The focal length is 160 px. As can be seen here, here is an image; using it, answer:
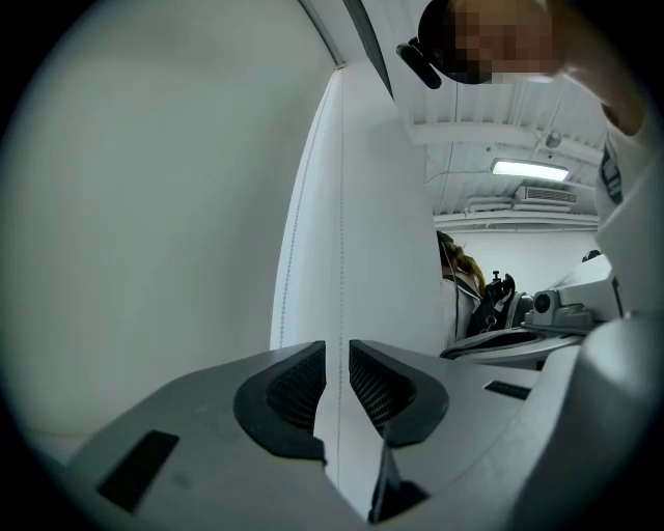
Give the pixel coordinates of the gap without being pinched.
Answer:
(338, 380)

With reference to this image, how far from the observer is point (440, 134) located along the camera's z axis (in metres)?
0.99

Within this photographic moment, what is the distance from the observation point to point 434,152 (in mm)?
1293

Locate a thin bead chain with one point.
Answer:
(341, 245)
